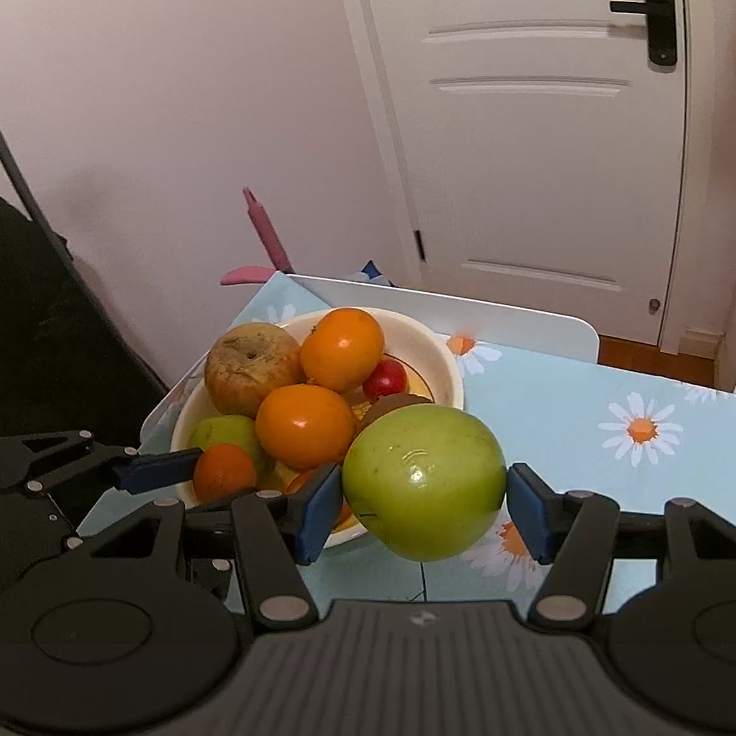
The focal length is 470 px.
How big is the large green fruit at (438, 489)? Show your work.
Actual size ≈ 4.5 cm
Edge pixels: (372, 423), (482, 533)
Size in pixels = √((482 - 372)² + (533 - 423)²) = 156 px
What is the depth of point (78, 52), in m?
0.47
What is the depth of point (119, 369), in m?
0.56
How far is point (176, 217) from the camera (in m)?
0.76
